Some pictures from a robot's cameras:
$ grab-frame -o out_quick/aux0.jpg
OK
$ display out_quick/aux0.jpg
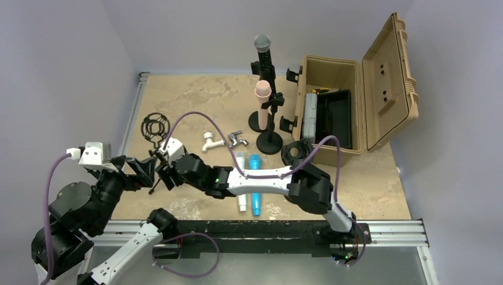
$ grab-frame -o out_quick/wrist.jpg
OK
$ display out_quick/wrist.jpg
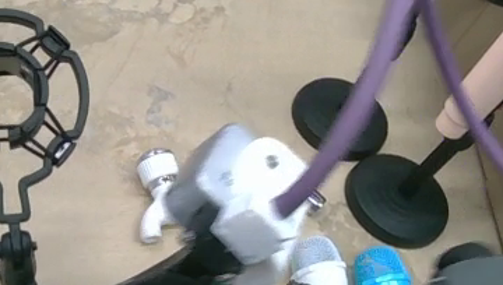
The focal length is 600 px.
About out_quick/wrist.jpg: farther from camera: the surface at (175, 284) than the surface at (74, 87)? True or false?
false
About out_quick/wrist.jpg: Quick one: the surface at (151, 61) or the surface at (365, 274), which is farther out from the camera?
surface at (151, 61)
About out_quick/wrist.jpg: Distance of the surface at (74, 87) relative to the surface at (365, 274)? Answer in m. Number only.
0.344
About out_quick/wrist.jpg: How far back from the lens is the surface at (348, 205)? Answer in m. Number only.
0.639
